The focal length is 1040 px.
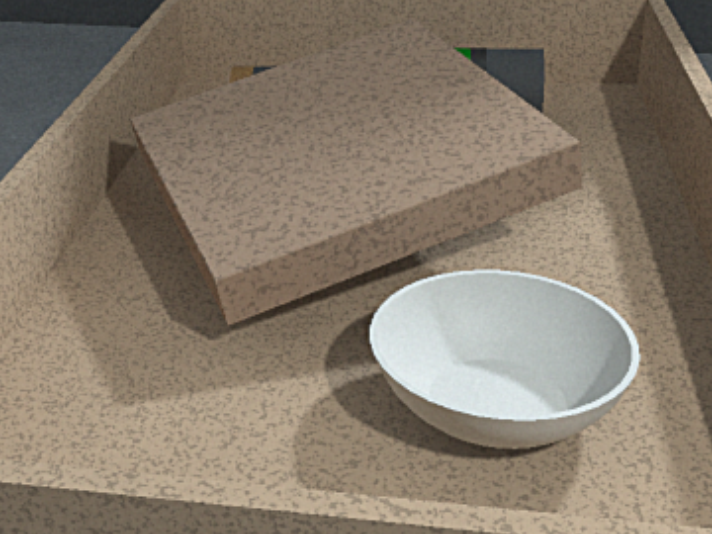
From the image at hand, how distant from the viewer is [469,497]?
454mm

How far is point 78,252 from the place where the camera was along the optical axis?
24.86 inches

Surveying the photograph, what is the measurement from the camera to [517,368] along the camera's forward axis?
0.53 m

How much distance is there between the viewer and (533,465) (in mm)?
472

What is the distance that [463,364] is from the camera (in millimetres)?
527

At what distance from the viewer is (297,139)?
60.3 cm

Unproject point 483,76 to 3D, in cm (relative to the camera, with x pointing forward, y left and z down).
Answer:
(62.5, -7.5, -11.4)

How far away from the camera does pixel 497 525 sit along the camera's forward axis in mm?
340

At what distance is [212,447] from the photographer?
477 millimetres

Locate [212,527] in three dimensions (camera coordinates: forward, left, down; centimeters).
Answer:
(35.0, 4.8, 8.6)

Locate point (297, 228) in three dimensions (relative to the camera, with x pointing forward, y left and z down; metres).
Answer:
(0.534, 0.030, -0.020)

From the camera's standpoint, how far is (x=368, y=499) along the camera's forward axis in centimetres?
34.8
